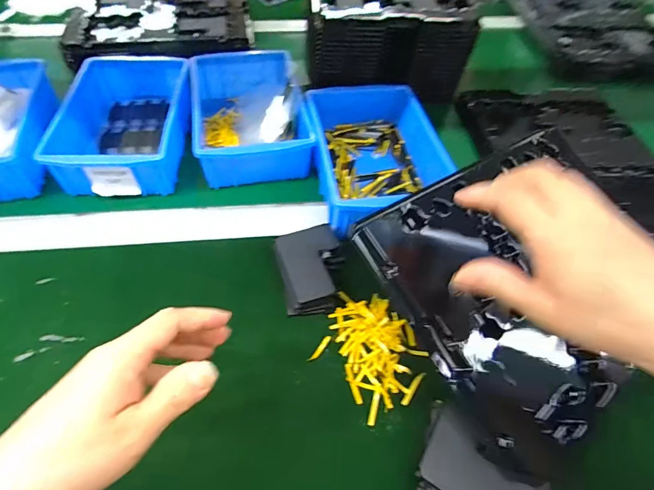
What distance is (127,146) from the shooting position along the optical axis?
0.481m

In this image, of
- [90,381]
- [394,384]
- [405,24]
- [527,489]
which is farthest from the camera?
[405,24]

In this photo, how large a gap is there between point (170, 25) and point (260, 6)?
0.209 metres

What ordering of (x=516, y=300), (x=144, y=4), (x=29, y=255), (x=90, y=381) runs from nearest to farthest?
(x=90, y=381)
(x=516, y=300)
(x=29, y=255)
(x=144, y=4)

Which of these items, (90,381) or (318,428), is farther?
(318,428)

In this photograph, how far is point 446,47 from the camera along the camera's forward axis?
52.5cm

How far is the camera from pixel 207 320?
0.243 m

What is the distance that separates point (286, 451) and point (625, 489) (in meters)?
0.353

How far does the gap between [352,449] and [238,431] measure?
0.091 m

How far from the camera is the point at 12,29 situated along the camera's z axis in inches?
24.22

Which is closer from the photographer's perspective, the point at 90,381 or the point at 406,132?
the point at 90,381

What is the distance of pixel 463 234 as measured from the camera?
0.343 m

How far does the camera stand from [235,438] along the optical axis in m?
0.296

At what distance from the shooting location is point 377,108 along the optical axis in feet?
1.671

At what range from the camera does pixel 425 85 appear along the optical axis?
0.561 meters

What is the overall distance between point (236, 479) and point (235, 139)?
1.245 ft

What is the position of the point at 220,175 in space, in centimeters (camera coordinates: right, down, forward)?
(-12.4, -8.0, 43.6)

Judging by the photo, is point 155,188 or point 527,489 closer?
point 527,489

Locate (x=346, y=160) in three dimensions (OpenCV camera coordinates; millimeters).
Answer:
(23, -107, 489)

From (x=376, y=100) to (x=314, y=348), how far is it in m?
0.325

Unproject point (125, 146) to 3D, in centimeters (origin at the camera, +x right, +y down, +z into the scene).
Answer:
(-26.2, -12.8, 47.9)

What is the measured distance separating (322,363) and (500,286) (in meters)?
0.166

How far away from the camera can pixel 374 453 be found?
0.302 m
